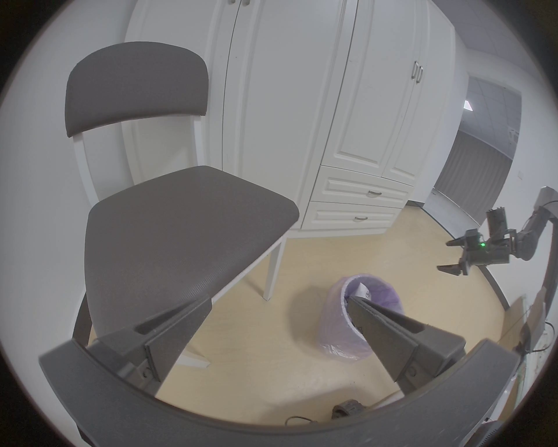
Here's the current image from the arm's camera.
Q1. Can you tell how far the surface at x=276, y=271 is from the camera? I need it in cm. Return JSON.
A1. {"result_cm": 45.3}

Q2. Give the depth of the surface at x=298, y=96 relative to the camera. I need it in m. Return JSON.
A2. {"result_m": 0.420}

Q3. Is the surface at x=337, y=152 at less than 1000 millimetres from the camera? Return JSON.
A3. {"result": true}

